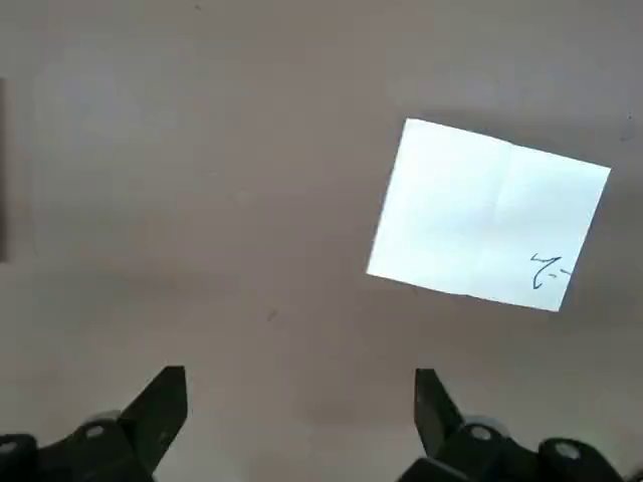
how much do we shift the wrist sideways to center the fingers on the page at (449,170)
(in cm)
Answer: right: 16.5 centimeters
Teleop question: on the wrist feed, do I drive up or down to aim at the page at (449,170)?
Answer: up
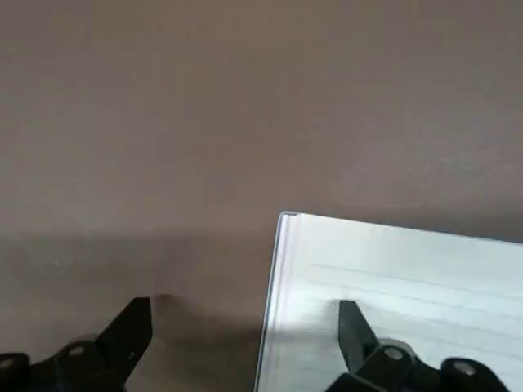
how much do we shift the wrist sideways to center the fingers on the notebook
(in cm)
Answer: right: 8.7 centimeters
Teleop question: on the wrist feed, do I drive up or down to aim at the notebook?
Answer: up
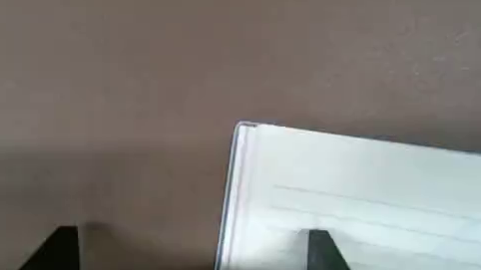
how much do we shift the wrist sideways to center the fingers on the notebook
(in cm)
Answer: right: 8.7 centimeters
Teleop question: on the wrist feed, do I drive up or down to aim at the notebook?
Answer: up
